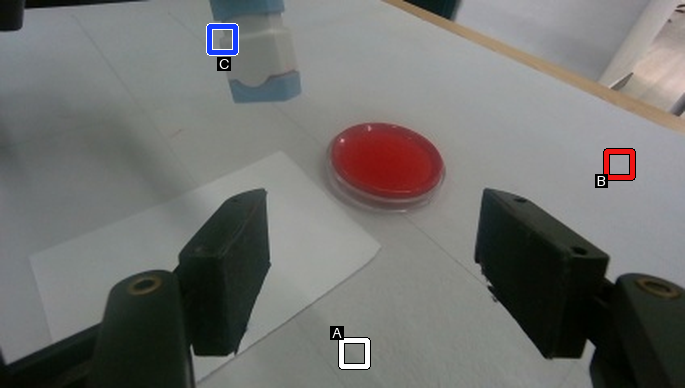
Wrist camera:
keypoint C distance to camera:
5.0 inches
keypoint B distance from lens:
11.0 inches
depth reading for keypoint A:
6.1 inches
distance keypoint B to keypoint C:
12.2 inches
